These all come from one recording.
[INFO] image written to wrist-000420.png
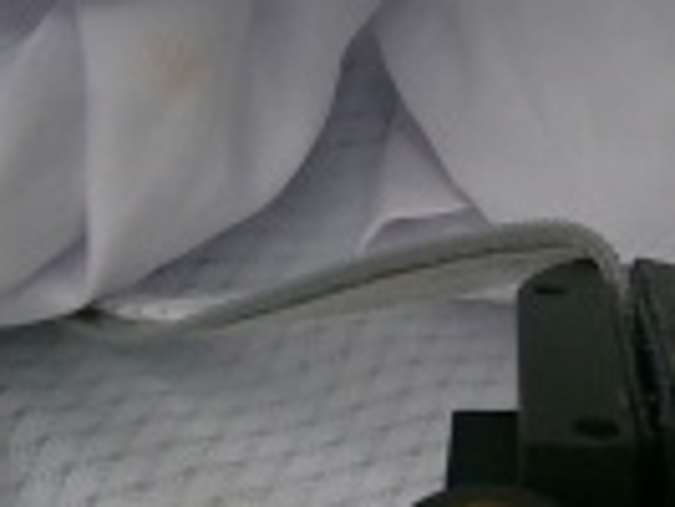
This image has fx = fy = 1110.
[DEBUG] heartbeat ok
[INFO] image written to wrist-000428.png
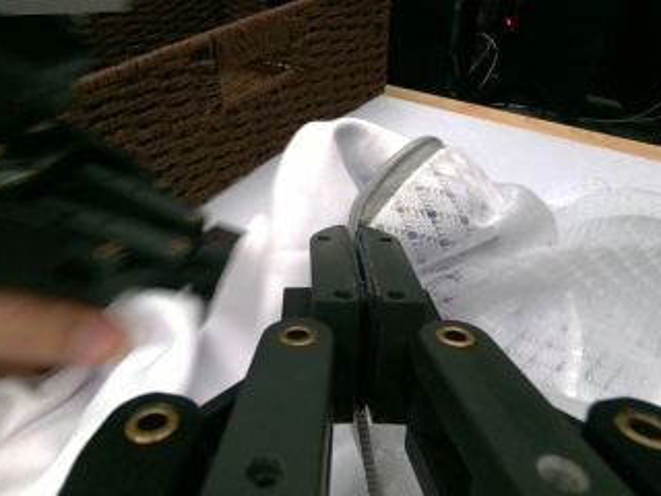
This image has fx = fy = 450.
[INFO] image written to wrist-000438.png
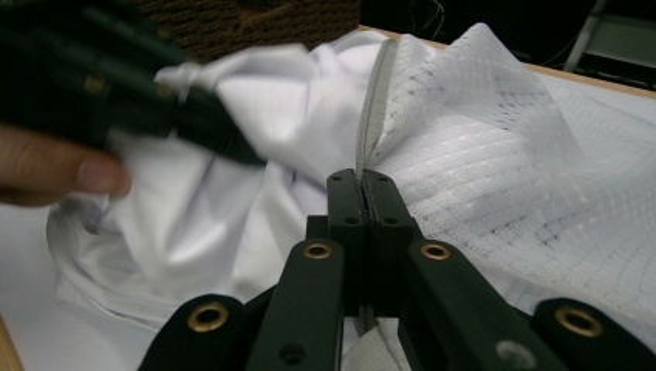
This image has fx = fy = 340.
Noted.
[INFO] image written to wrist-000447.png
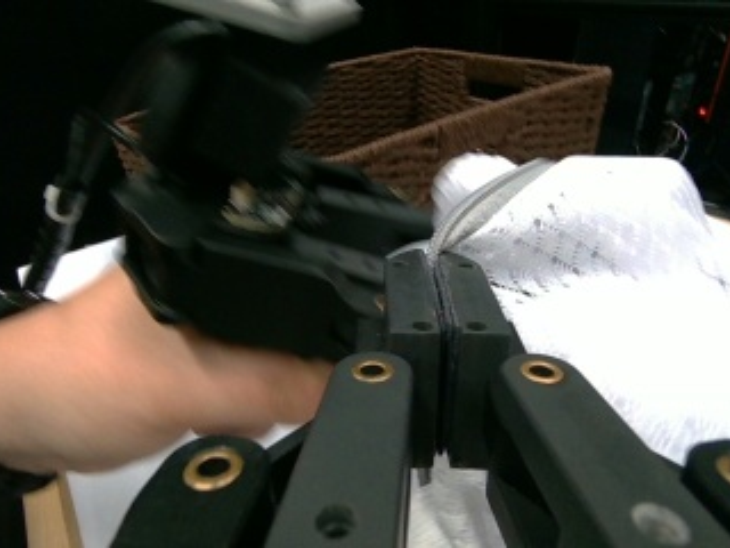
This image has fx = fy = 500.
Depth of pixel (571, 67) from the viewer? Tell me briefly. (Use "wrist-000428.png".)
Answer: Pixel (571, 67) is at a depth of 148.2 centimeters.
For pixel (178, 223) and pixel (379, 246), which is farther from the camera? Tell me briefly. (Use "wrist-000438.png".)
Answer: From the camera's viewpoint, the farther of pixel (178, 223) and pixel (379, 246) is pixel (178, 223).
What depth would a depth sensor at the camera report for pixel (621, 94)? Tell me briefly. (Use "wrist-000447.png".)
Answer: The z-distance from the camera to pixel (621, 94) is 143.4 centimeters.
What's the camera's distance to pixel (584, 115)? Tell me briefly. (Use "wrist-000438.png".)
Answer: Looking through the camera, pixel (584, 115) is about 30.8 centimeters away.
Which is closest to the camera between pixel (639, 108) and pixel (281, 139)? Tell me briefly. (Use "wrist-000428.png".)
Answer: Weighing pixel (639, 108) against pixel (281, 139) for camera distance, the nearer is pixel (281, 139).
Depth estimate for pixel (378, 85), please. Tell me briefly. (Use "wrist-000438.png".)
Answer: The camera is separated from pixel (378, 85) by 15.2 centimeters.
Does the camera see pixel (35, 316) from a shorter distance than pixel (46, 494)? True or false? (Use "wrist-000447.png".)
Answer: True.
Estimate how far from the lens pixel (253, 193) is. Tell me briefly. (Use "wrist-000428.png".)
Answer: The camera sees pixel (253, 193) at a depth of 36.9 centimeters.
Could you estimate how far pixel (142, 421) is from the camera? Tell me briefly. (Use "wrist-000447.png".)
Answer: Pixel (142, 421) has a depth from the camera of 15.6 centimeters.
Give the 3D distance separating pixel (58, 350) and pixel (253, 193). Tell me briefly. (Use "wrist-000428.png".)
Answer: Pixel (58, 350) and pixel (253, 193) are 23.2 centimeters apart.
